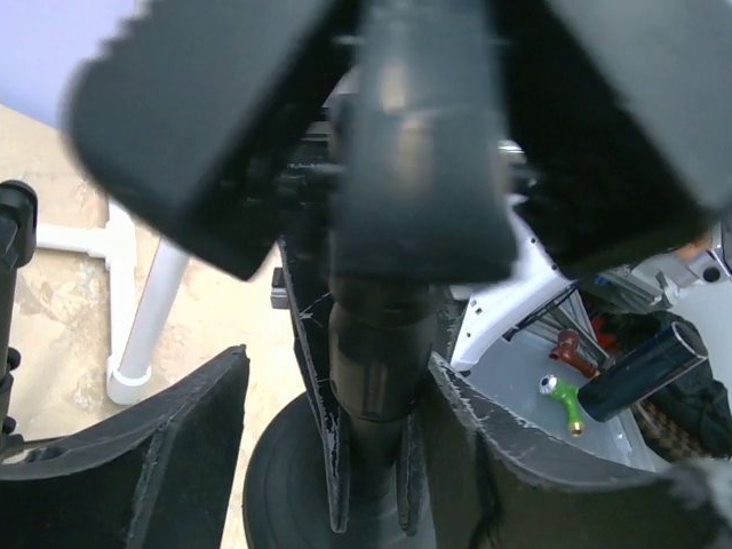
How far away from the viewer does the spot at pixel (34, 419) sit (millimetres)? Just the number. -> 430
Which is closer to where the photo was taken from, the spot at pixel (253, 303) or the spot at pixel (556, 329)? -> spot at pixel (253, 303)
Estimate how far from the lens the spot at pixel (378, 523) is. Measure in millimetres. Just the number. -> 174
Is the spot at pixel (582, 343) or the spot at pixel (214, 392) the nearer one? -> spot at pixel (214, 392)
what depth is the spot at pixel (435, 378) at
Measure in millimetres. Just the number. -> 119
need distance the spot at pixel (582, 343) to the spot at pixel (214, 392)
Measure in millimetres. Just the number. -> 1018
How distant is the spot at pixel (556, 329) from the spot at pixel (435, 378) (millimetres)? Just the number. -> 970
